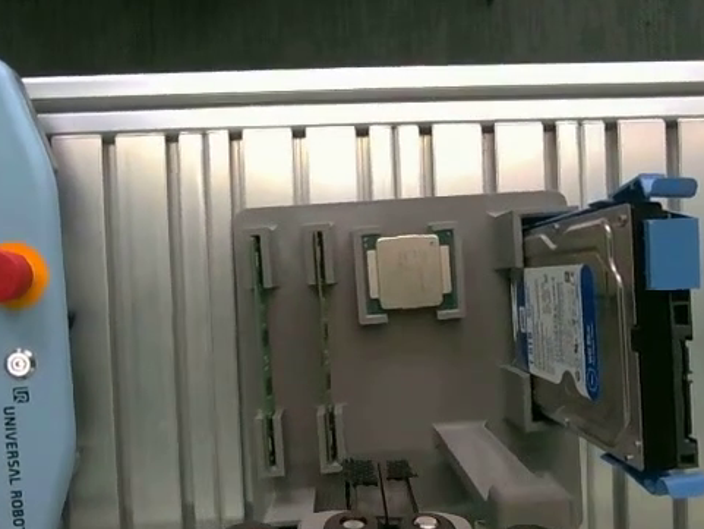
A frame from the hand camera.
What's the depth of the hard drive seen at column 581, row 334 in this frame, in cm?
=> I'd say 25.4 cm.
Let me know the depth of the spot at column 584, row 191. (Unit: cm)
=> It's roughly 37.3 cm from the lens.
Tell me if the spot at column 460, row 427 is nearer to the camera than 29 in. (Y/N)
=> Y
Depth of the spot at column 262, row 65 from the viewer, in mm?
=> Roughly 1219 mm.
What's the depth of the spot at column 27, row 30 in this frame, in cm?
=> I'd say 120.6 cm.
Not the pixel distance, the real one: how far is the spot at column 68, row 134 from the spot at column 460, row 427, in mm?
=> That's roughly 307 mm.
